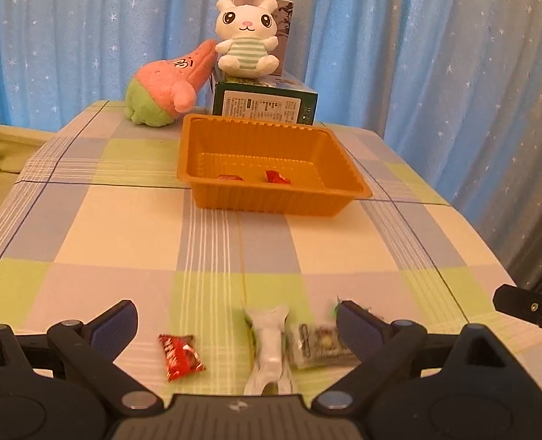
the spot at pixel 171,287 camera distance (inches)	13.6
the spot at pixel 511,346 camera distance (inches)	13.7
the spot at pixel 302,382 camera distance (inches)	11.0
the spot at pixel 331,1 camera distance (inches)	31.3
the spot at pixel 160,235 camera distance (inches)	16.0
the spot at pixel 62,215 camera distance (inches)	15.5
